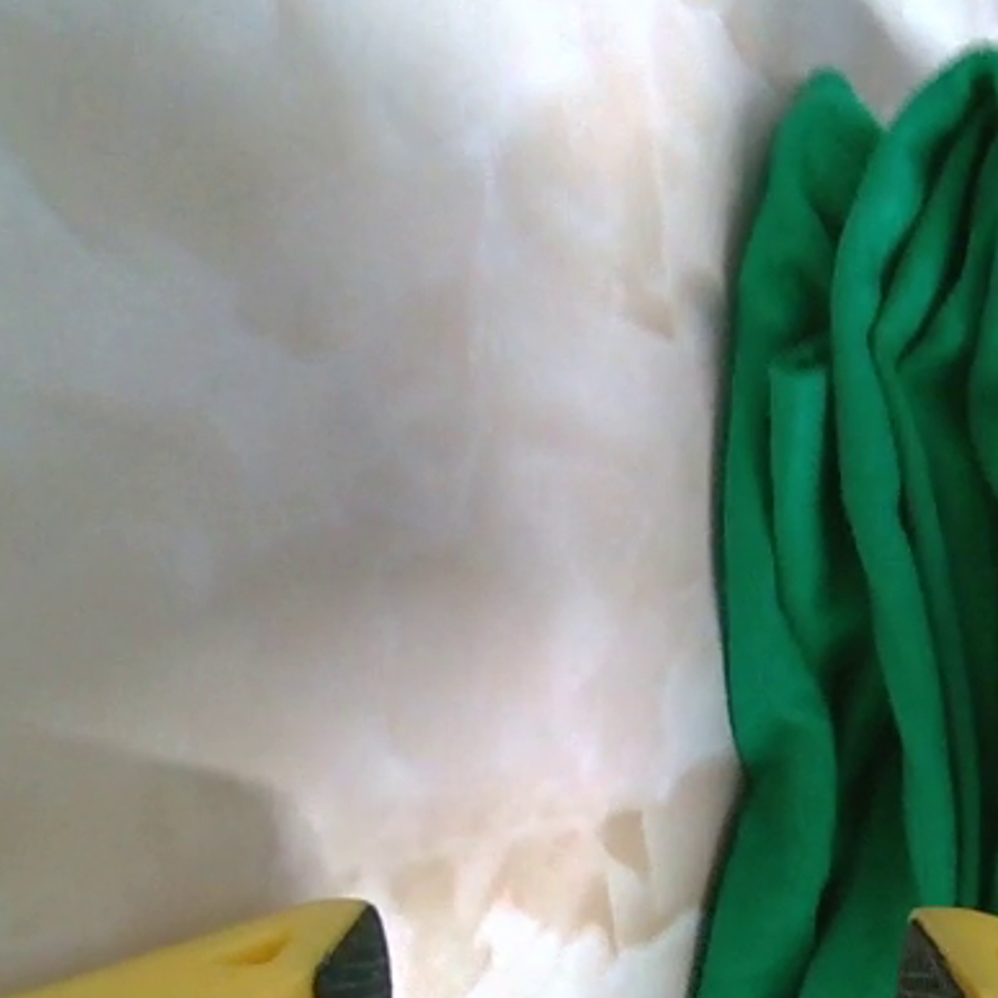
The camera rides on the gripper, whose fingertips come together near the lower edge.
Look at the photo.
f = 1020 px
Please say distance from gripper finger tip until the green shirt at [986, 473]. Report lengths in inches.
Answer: 3.1 inches from the fingertips.
